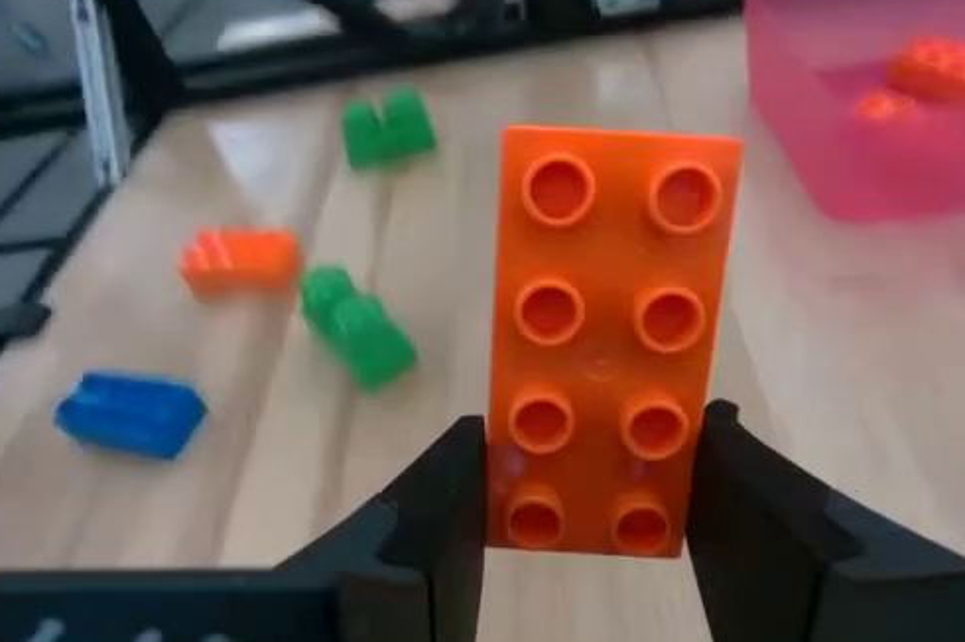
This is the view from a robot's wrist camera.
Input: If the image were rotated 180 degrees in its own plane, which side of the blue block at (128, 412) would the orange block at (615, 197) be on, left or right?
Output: left
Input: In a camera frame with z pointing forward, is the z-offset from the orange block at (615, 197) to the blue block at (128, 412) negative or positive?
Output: positive
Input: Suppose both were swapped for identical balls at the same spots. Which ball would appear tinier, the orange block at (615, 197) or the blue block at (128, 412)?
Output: the blue block
